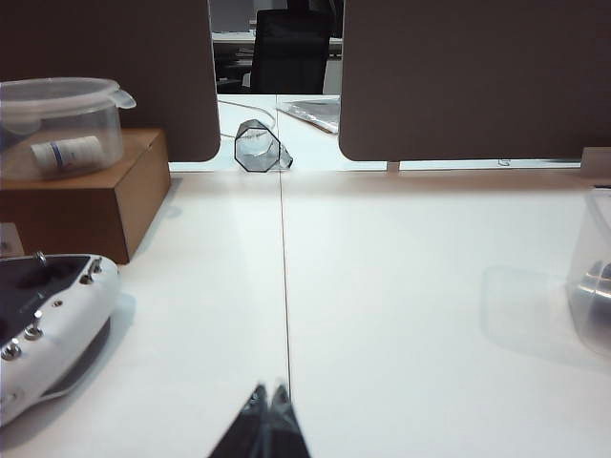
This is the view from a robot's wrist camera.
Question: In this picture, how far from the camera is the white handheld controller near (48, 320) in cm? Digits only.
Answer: 29.6

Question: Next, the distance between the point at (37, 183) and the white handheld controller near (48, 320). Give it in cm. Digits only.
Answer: 19.6

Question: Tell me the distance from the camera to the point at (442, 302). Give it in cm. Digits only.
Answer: 42.9

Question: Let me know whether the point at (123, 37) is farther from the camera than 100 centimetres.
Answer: no

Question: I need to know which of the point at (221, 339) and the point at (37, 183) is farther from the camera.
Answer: point at (37, 183)

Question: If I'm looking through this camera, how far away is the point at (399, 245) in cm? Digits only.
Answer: 52.7

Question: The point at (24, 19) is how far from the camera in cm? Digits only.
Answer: 57.1

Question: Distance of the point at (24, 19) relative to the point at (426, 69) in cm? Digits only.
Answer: 56.8

